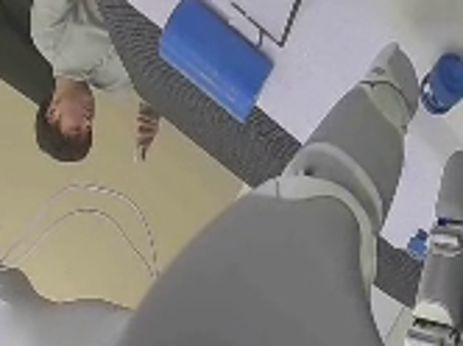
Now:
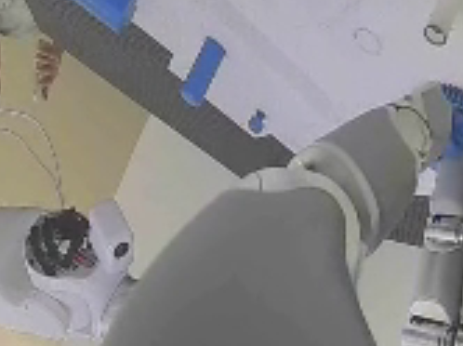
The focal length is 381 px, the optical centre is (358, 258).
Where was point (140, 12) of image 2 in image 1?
[274, 98]
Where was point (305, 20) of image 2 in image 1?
out of view
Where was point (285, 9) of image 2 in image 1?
out of view
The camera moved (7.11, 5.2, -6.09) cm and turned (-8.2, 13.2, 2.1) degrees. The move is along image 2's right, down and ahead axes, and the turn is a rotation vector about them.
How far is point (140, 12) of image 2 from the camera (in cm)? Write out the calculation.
Match in image 1: (274, 98)
Lens distortion: too large to triangulate
Depth by eye ≈ 26.7 cm
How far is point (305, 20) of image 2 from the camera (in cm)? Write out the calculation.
Match in image 1: out of view, so can't triangulate
Depth by eye ≈ 18.9 cm
